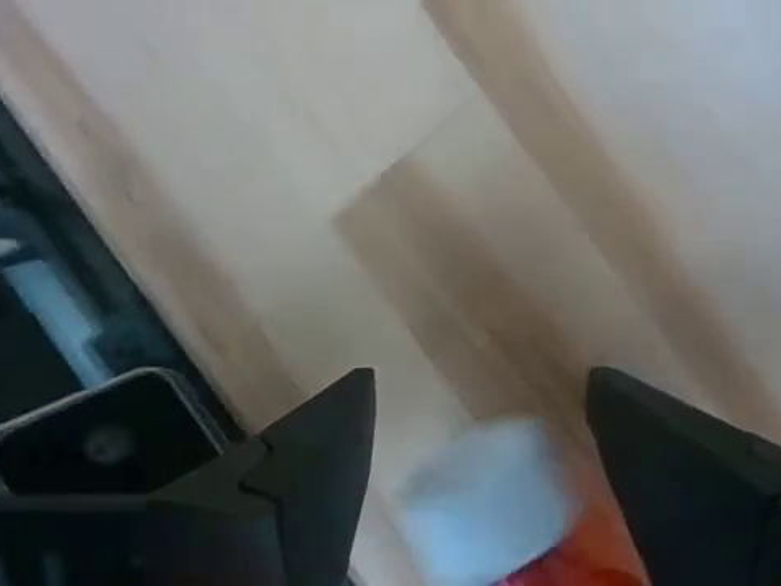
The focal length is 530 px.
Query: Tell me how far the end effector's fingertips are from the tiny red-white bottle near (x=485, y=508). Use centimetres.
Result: 3.1 cm
